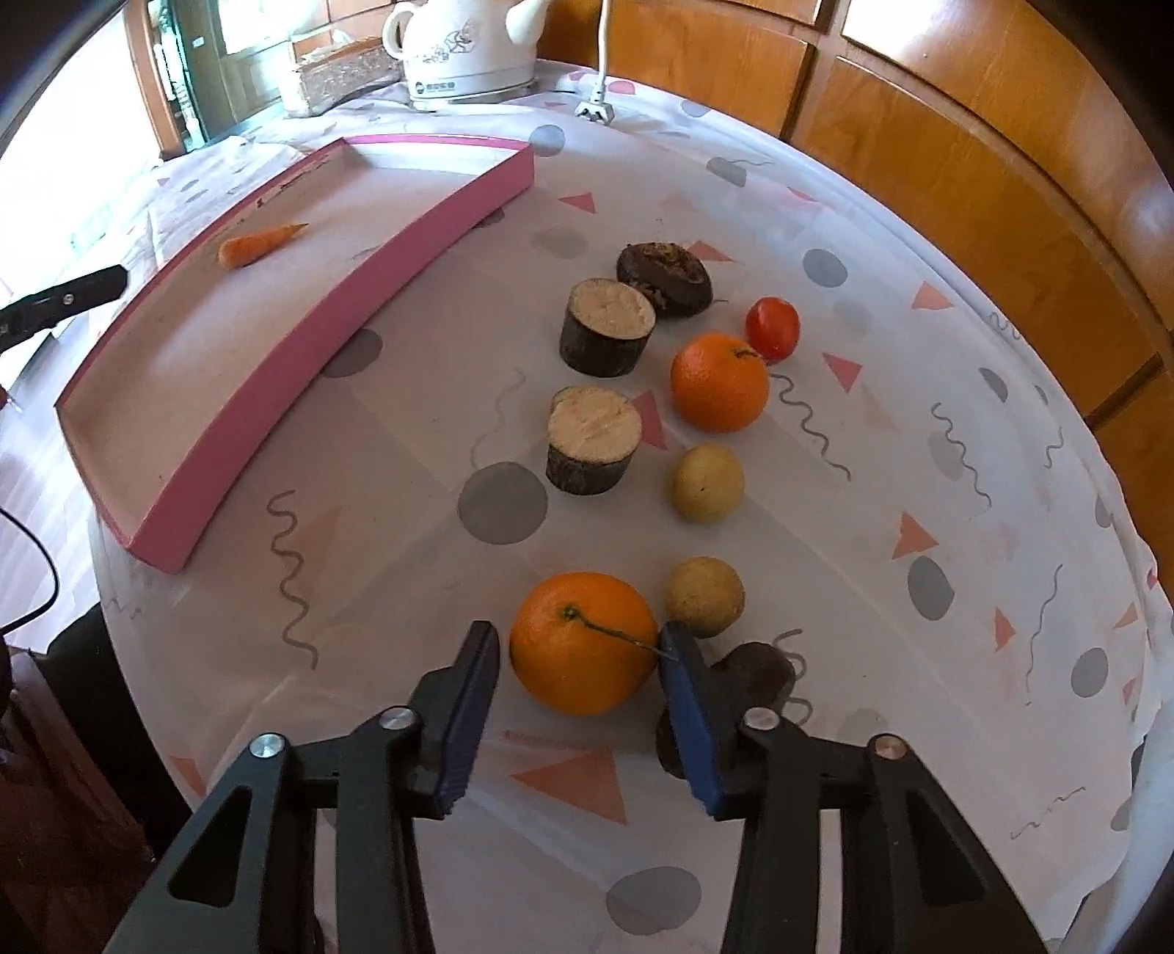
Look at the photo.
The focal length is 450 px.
How wide must the gripper open to fit around the orange? -> 3.8cm
The orange or the cherry tomato: which one is nearer the camera? -> the orange
need distance the orange located at (582, 643) to the pink tray located at (352, 309) -> 16.3cm
